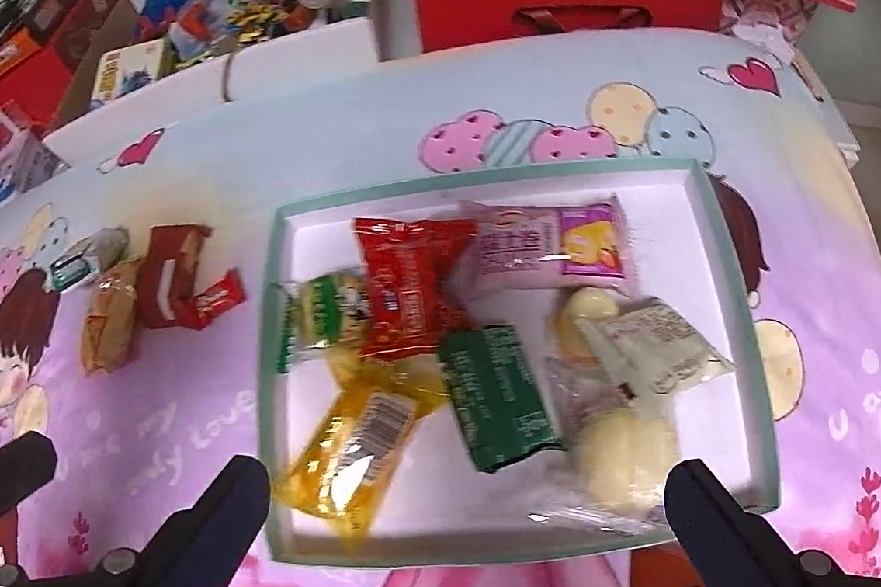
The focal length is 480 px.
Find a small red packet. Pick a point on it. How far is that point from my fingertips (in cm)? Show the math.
Where the fingertips would meet: at (466, 451), depth ~ 12.9 cm
Small red packet: at (409, 258), depth ~ 25.0 cm
Forward = object depth - fingertip depth = 25.0 - 12.9 = 12.1 cm
Right of the fingertips ~ -2.9 cm
Down from the fingertips ~ -6.9 cm
Total distance = sqrt(forward**2 + right**2 + down**2) = sqrt(12.1**2 + (-2.9)**2 + (-6.9)**2) = 14.2 cm
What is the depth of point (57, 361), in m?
0.304
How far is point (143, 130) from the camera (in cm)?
38.4
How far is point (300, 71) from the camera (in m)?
0.375
